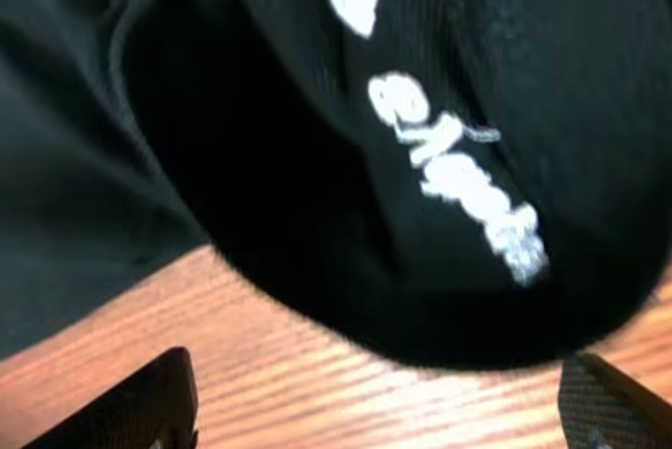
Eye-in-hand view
Which way in the image, up or down, should the robot move the black cloth at (574,42) to put it at the small white logo at (456,181)? Answer: down
Would the fingertips end up short of the black cloth at (574,42) if the gripper moved forward exactly 4.8 cm? Return a boolean. Answer: false
From the viewpoint of the camera, is the black cloth at (574,42) to the right or left of the small white logo at (456,181)? Answer: right
